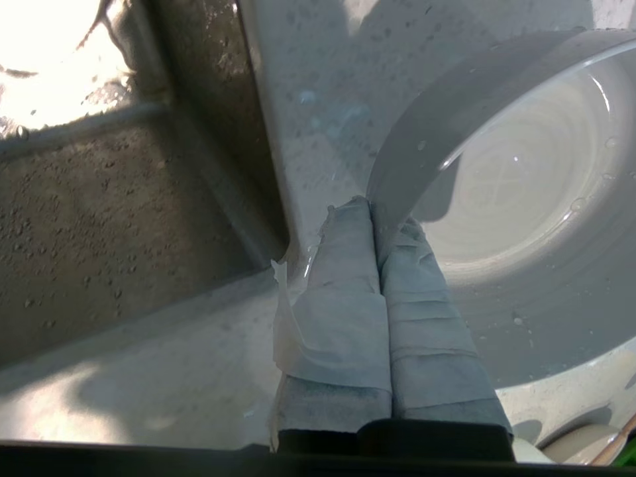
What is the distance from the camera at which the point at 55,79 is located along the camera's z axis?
0.28 m

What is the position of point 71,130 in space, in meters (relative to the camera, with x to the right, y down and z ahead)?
(-0.173, -0.076, 0.303)

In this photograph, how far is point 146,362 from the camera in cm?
18.3

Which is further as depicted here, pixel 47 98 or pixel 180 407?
pixel 47 98

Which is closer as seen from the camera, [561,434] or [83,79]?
[83,79]

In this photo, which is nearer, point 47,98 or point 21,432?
point 21,432

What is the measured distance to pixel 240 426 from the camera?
8.90 inches

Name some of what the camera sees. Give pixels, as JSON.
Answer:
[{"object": "wet cup", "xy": [534, 199]}, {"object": "counter strip", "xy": [315, 99]}]

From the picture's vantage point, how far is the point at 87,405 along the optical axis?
0.18 m

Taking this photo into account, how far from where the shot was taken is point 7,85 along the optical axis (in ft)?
0.91

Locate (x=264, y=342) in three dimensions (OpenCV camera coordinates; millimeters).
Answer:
(-26, 50, 205)

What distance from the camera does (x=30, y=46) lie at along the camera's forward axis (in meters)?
0.27

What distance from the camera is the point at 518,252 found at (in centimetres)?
18.8

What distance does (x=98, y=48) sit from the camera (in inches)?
11.27

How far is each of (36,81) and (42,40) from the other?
0.087 feet

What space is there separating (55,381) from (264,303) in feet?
0.29

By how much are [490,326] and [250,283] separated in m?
0.11

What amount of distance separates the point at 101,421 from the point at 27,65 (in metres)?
0.23
